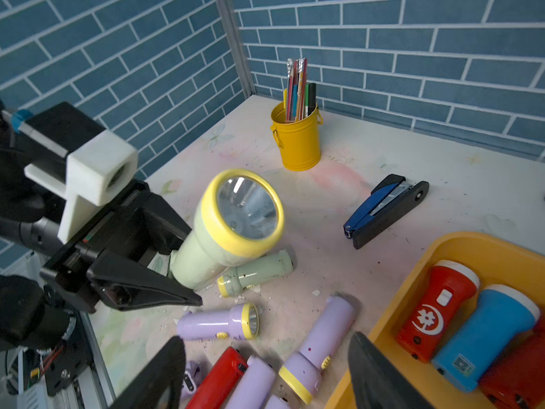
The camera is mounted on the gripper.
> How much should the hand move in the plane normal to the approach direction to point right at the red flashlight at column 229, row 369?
Shift 43 mm left and 216 mm down.
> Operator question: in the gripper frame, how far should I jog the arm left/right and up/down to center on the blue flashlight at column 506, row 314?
Shift 266 mm right and 117 mm down.
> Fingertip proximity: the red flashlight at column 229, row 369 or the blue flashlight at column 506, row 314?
The red flashlight is the closer one.
